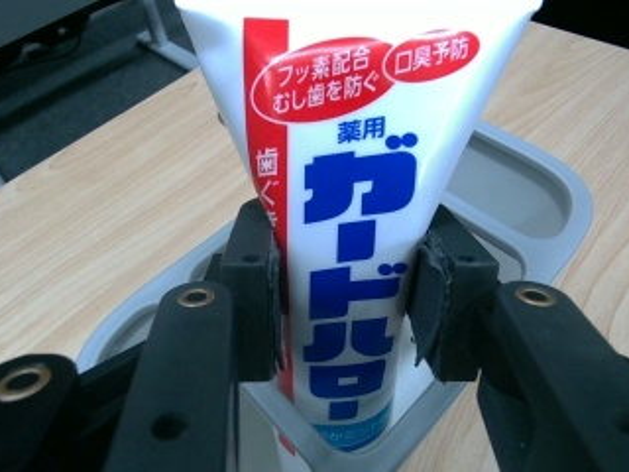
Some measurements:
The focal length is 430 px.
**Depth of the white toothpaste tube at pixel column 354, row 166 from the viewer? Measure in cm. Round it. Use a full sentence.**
From where the picture was taken, the white toothpaste tube at pixel column 354, row 166 is about 8 cm away.

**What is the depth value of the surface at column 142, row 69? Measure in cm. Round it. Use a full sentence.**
The surface at column 142, row 69 has a depth from the camera of 144 cm.

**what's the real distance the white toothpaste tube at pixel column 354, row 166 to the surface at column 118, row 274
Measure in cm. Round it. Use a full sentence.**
The direct distance between the white toothpaste tube at pixel column 354, row 166 and the surface at column 118, row 274 works out to 22 cm.

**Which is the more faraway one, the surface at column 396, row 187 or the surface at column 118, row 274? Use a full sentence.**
Looking at the surface at column 396, row 187 and the surface at column 118, row 274, the one further back is the surface at column 118, row 274.

